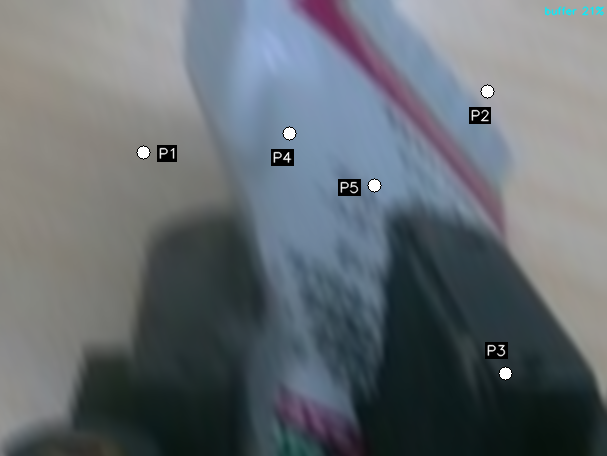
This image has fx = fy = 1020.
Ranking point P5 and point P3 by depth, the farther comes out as point P5.
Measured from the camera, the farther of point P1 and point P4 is point P1.
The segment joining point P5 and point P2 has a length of 8.1 cm.
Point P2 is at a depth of 17.5 cm.
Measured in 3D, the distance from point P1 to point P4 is 6.2 cm.
